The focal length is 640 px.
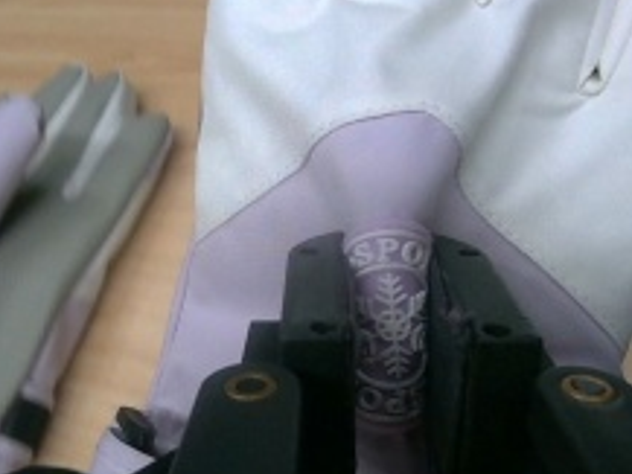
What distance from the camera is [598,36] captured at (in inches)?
5.70

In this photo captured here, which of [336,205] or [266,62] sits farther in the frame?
[266,62]

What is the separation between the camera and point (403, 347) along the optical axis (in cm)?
9.1

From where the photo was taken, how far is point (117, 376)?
0.242m

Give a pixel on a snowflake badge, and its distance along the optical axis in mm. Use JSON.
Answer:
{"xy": [388, 330], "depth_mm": 91}

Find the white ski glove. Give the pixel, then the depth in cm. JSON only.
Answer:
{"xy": [476, 74], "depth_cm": 12.6}

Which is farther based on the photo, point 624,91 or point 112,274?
point 112,274

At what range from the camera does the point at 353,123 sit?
0.118 m

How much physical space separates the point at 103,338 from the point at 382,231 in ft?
0.611

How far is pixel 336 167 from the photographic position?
11.5cm

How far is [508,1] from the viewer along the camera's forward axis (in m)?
0.134

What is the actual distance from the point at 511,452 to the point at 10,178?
0.740 ft

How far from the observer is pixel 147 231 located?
28.2 cm

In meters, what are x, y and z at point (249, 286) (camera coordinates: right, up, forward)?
(-0.014, -0.011, 0.136)

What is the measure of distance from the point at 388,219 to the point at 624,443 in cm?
5.0

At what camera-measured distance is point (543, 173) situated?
0.133 m

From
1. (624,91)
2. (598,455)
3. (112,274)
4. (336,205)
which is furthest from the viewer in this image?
(112,274)

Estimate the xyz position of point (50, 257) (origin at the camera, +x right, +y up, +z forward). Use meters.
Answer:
(-0.104, -0.008, 0.249)

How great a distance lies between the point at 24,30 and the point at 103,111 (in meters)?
0.143
